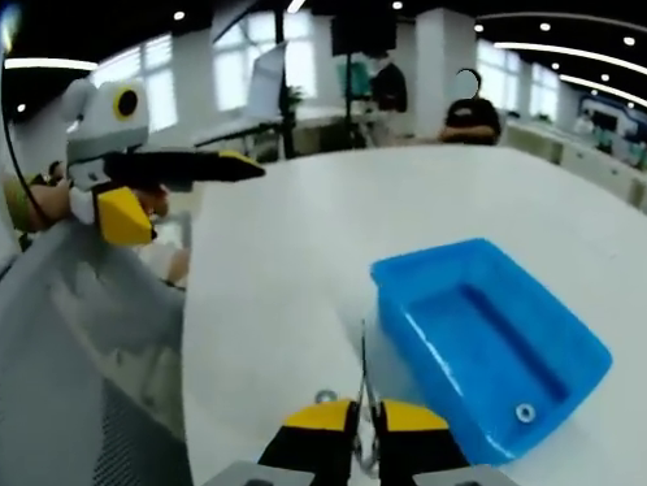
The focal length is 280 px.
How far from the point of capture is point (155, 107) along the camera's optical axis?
304.4 centimetres

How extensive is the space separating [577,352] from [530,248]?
22.0cm

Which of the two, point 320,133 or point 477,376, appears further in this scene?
point 320,133

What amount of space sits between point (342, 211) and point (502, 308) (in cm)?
27.7

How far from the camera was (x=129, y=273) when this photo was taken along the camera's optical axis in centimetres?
22.2

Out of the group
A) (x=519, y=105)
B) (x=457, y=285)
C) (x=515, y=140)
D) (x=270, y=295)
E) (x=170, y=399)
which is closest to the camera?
(x=170, y=399)

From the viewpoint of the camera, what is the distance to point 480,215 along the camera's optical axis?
1.281 feet

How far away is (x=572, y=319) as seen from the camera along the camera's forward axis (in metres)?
0.130

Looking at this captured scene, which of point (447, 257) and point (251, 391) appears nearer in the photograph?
point (251, 391)

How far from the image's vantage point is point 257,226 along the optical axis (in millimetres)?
402

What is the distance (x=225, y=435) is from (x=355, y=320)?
14.5 cm

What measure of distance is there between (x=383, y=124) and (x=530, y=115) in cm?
397.2

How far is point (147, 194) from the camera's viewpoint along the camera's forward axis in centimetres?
22.1

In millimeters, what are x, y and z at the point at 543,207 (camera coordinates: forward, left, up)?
(415, -430, 83)

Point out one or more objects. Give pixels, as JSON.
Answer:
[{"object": "tweezers", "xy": [363, 370]}]

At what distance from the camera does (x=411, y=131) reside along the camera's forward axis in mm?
3840

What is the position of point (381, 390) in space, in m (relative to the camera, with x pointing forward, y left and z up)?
(0.170, -0.038, -0.103)

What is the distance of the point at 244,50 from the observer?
297.3cm
